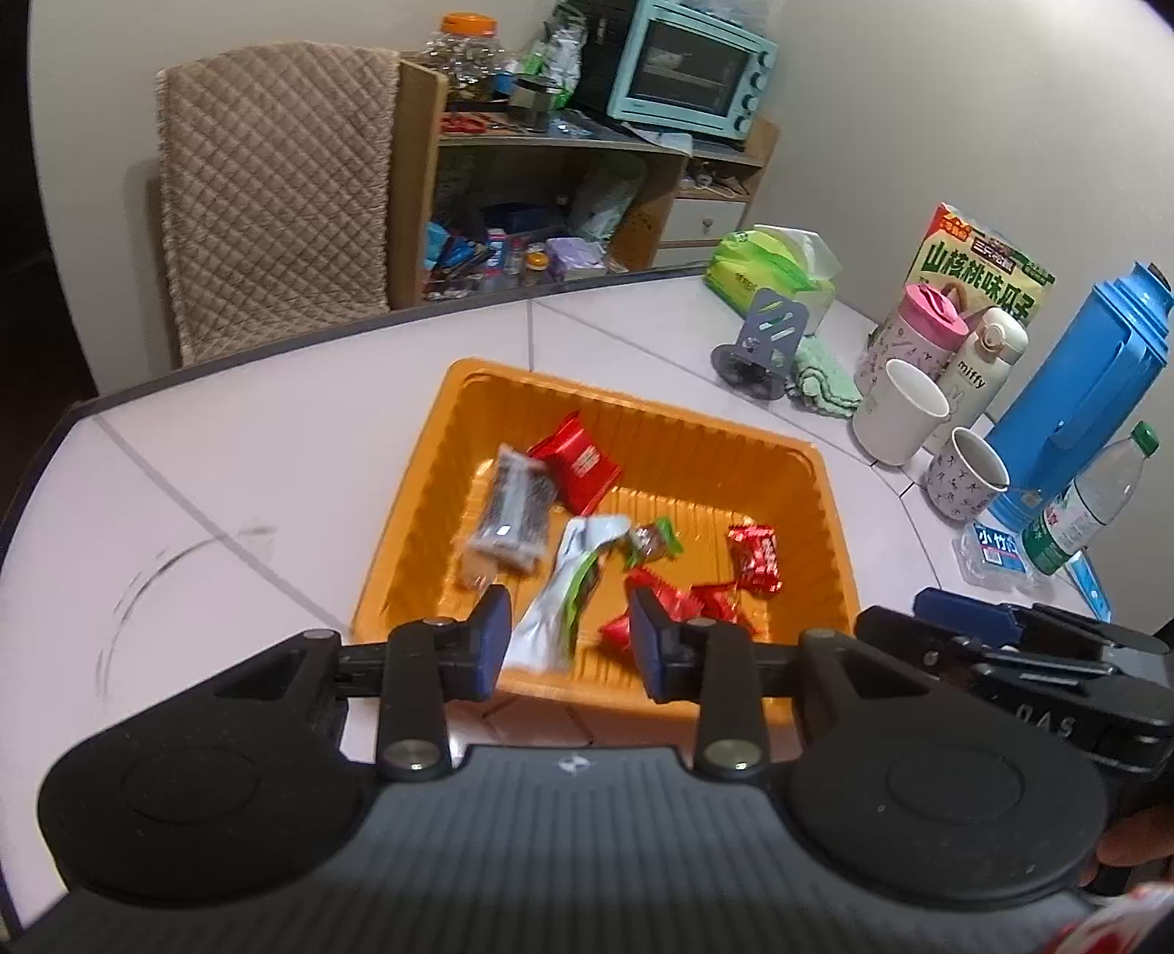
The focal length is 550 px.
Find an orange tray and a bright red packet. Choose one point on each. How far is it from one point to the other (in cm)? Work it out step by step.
Orange tray: at (711, 475), depth ≈ 39.2 cm
Bright red packet: at (585, 475), depth ≈ 36.2 cm
Offset across the image ≈ 9.3 cm
Depth offset = 39.2 - 36.2 = 3.0 cm
Straight-line distance = sqrt(offset across the image^2 + depth offset^2) = sqrt(9.3^2 + 3.0^2) = 9.8 cm
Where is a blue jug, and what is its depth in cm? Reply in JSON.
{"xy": [1029, 435], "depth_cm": 45.5}
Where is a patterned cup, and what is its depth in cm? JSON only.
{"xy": [968, 475], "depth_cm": 43.1}
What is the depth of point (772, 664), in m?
0.093
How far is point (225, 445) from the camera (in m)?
0.343
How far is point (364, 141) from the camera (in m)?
0.800
